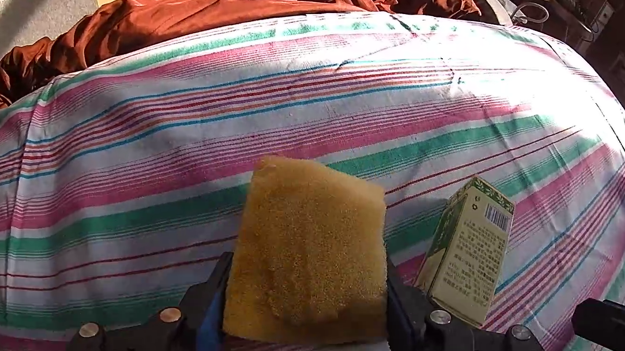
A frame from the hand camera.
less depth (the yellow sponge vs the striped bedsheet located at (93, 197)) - the yellow sponge
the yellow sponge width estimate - 2 in
